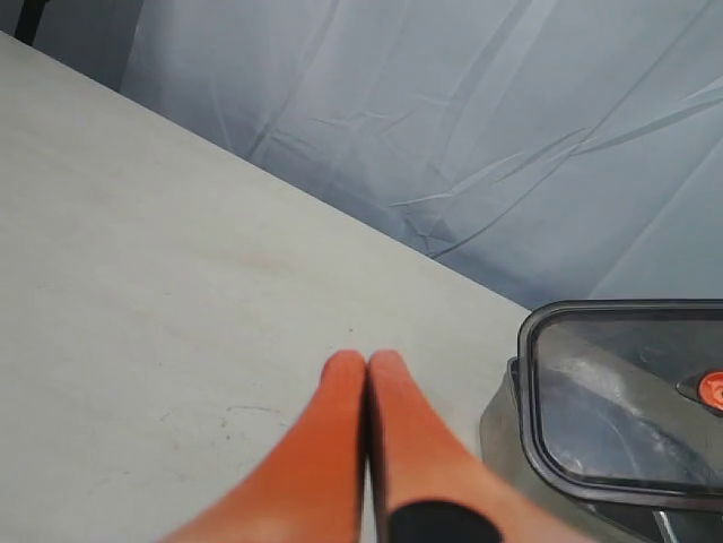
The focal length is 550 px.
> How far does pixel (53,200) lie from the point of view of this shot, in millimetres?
433 mm
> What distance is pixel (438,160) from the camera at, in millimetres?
715 mm
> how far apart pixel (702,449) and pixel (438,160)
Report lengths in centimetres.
45.5 cm
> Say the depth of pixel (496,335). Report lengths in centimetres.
62.8 cm
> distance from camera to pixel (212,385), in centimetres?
36.2 cm
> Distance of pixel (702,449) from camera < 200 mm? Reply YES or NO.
NO
